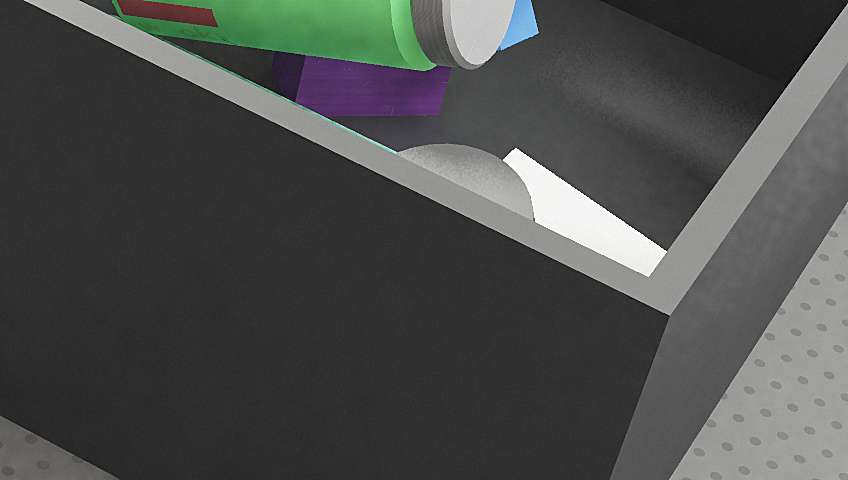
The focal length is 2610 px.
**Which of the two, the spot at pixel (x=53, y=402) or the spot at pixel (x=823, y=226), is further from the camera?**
the spot at pixel (x=823, y=226)

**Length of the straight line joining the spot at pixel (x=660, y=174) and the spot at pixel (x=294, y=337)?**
~12.0 inches

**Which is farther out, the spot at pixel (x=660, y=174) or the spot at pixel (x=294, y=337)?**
the spot at pixel (x=660, y=174)

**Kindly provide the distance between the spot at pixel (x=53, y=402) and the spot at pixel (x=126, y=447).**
~1.2 inches

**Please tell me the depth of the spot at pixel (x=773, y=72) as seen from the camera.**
~45.4 inches

